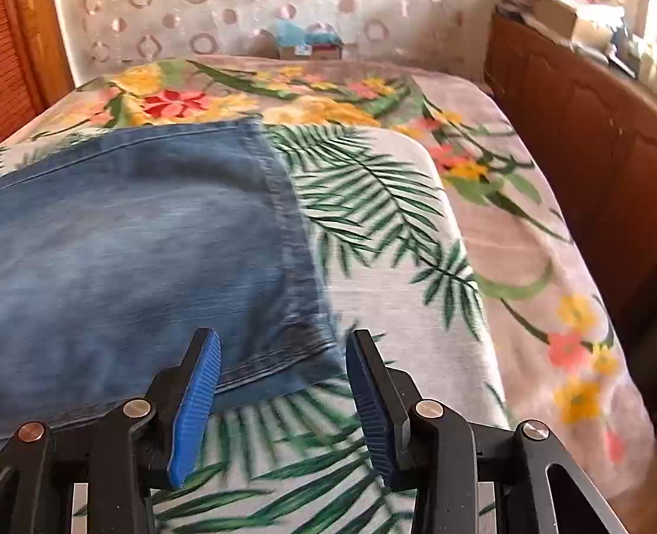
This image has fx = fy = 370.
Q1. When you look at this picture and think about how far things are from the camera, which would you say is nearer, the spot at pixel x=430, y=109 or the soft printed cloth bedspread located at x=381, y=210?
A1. the soft printed cloth bedspread located at x=381, y=210

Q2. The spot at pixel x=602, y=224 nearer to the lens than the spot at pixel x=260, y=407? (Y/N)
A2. N

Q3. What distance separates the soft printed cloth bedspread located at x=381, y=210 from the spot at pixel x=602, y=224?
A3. 1062 millimetres

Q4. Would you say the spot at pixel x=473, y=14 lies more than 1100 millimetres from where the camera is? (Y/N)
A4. Y

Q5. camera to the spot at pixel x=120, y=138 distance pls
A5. 272 millimetres

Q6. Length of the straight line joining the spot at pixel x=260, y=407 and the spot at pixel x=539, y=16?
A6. 1764 millimetres

